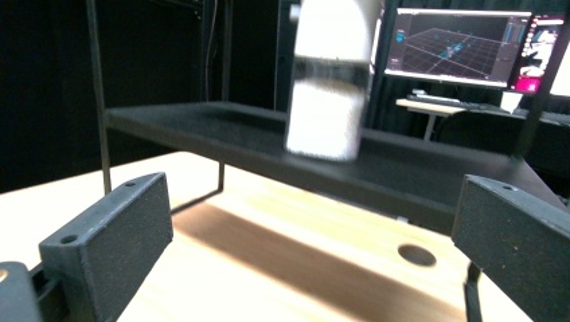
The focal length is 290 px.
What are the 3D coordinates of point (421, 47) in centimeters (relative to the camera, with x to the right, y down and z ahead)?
(69.3, -57.4, 147.0)

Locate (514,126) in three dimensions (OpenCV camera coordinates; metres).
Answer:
(0.693, -0.103, 0.874)

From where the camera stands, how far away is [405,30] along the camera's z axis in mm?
1480

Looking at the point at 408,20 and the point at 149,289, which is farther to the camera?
the point at 408,20

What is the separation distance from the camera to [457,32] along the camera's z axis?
4.570 feet

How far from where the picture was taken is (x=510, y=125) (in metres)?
0.878

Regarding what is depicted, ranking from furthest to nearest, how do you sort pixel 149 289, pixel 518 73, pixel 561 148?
pixel 518 73
pixel 561 148
pixel 149 289

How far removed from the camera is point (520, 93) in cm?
128.5

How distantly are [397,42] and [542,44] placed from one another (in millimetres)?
597

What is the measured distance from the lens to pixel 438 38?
1429 millimetres

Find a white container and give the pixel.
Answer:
(326, 101)

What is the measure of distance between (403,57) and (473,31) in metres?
0.316

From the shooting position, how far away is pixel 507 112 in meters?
1.231

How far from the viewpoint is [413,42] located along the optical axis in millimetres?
1479

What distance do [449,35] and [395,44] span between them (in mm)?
246

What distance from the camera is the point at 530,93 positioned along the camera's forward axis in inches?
50.82

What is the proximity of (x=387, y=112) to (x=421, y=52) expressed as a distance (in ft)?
1.242
